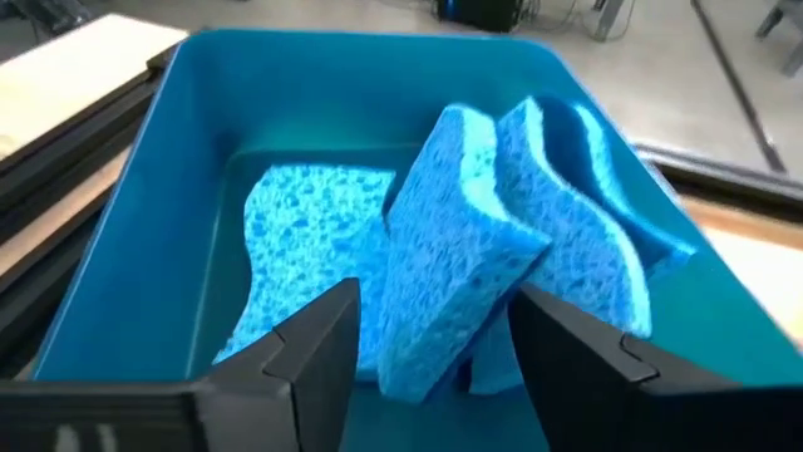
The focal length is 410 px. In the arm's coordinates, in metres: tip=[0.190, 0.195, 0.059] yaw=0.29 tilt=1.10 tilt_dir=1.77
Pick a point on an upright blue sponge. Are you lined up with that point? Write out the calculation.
Upright blue sponge: at (452, 275)
Where the gripper would land if it went straight down: (441, 300)
Error right in the picture ≈ 0.002 m
Error up in the picture ≈ 0.006 m
Picture right, in the arm's axes = (cos(yaw), sin(yaw)) = (cos(0.29), sin(0.29)) = (0.958, 0.286)
Picture up, in the arm's axes = (-sin(yaw), cos(yaw)) = (-0.286, 0.958)
Move = error right * picture right + error up * picture up = 0.002 * (0.958, 0.286) + 0.006 * (-0.286, 0.958) = (0.000, 0.006) m
Goal = tip + move = (0.190, 0.195) + (0.000, 0.006) = (0.190, 0.201) m
Length of the move = sqrt(0.000^2 + 0.006^2) = 0.006 m
Lined up (within 0.02 m)? 0.006 < 0.02, so yes
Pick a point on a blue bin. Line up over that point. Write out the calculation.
Blue bin: at (163, 188)
Where the gripper would land if it went straight down: (441, 300)
Error right in the picture ≈ -0.098 m
Error up in the picture ≈ 0.052 m
Picture right, in the arm's axes = (cos(yaw), sin(yaw)) = (cos(0.29), sin(0.29)) = (0.958, 0.286)
Picture up, in the arm's axes = (-sin(yaw), cos(yaw)) = (-0.286, 0.958)
Move = error right * picture right + error up * picture up = -0.098 * (0.958, 0.286) + 0.052 * (-0.286, 0.958) = (-0.109, 0.022) m
Goal = tip + move = (0.190, 0.195) + (-0.109, 0.022) = (0.081, 0.217) m
Length of the move = sqrt((-0.109)^2 + 0.022^2) = 0.111 m
Lined up already (within 0.02 m)? 0.111 >= 0.02, so no
